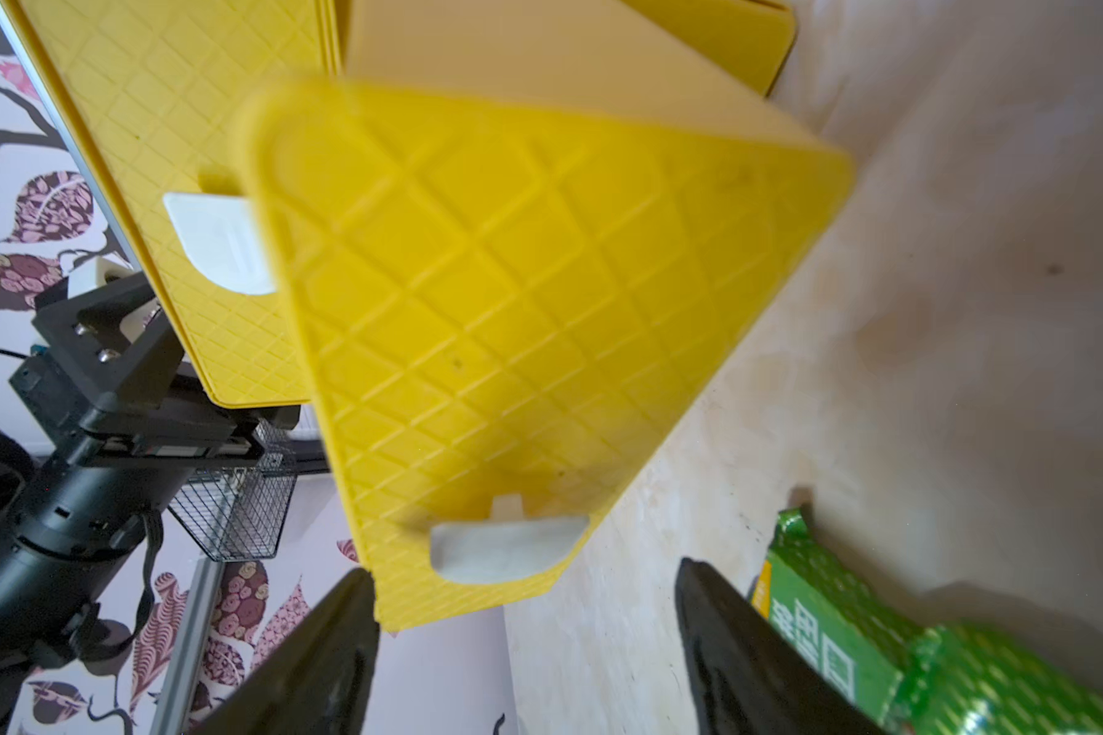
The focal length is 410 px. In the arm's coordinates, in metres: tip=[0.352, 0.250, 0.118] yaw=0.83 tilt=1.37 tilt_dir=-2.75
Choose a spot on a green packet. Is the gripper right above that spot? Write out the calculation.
Green packet: pixel (950, 679)
Where the gripper would land: (887, 543)
Offset right in the image: about 0.023 m
Offset up in the image: about -0.017 m
Image right, in the arm's axes = (cos(yaw), sin(yaw)) = (cos(0.83), sin(0.83)) = (0.675, 0.738)
Image up, in the arm's axes = (-sin(yaw), cos(yaw)) = (-0.738, 0.675)
Move = offset right * image right + offset up * image up = 0.023 * (0.675, 0.738) + (-0.017) * (-0.738, 0.675) = (0.028, 0.005) m
Target = tip + move = (0.352, 0.250) + (0.028, 0.005) = (0.380, 0.255) m
Length of the move = sqrt(0.028^2 + 0.005^2) = 0.028 m
Lined up (within 0.02 m)? 0.028 >= 0.02, so no
